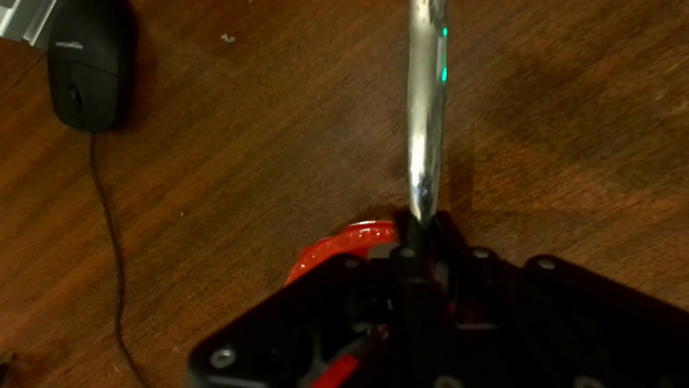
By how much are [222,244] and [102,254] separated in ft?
0.342

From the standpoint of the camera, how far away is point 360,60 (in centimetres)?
27.0

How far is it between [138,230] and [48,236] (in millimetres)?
83

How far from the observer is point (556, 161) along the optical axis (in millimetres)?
254

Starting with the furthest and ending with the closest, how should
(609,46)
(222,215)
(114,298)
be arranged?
1. (114,298)
2. (222,215)
3. (609,46)

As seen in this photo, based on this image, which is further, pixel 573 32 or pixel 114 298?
pixel 114 298

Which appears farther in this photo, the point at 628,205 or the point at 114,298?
the point at 114,298

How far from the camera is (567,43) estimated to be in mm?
248

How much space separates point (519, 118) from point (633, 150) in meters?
0.071

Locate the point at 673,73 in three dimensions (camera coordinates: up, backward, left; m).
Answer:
(0.074, -0.239, -0.197)

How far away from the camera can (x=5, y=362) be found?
1.072 feet

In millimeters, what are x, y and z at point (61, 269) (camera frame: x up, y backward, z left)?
(-61, -325, 235)

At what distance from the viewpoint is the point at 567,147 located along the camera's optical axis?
0.252 m

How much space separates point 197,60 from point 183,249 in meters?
0.142

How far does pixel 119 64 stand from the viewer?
280mm

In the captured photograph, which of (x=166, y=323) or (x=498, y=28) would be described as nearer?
(x=498, y=28)

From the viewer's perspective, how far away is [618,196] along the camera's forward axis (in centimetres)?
24.9

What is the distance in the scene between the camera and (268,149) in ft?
0.938

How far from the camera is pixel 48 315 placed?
330mm

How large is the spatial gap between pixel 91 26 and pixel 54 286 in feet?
0.688

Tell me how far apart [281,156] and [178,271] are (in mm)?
122

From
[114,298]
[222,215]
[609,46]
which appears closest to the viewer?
[609,46]

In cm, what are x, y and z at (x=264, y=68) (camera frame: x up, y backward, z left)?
(9.1, -28.3, 5.9)
